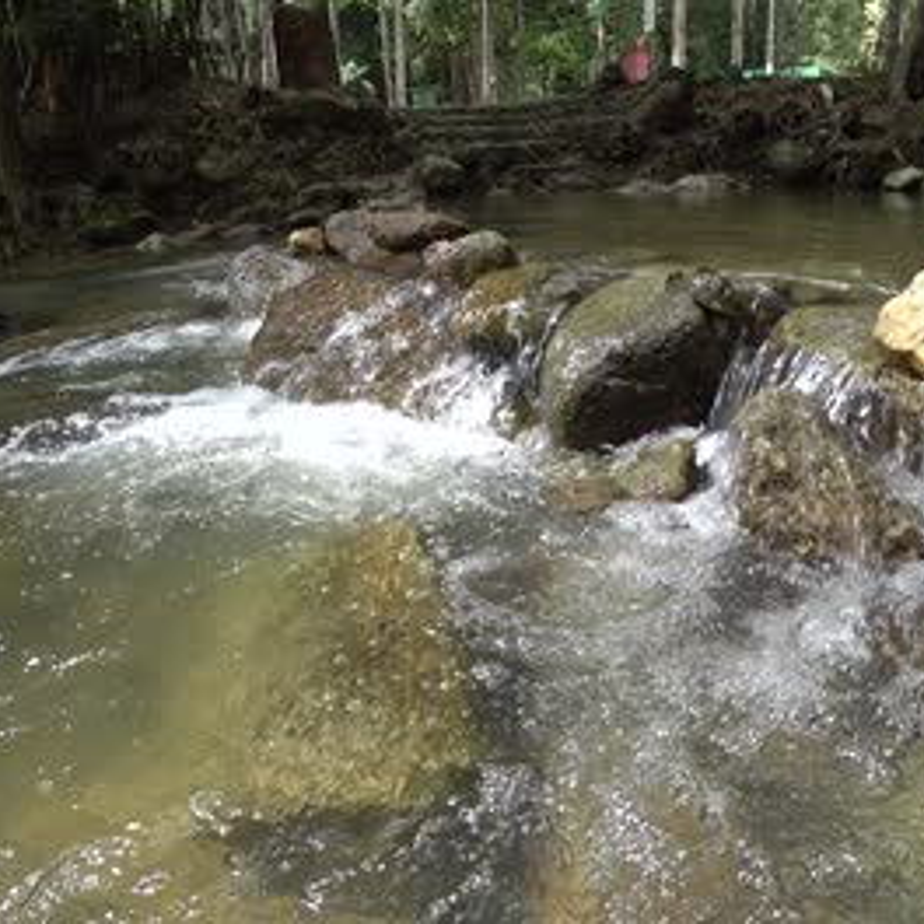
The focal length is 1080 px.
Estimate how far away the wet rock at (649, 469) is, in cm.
481.6
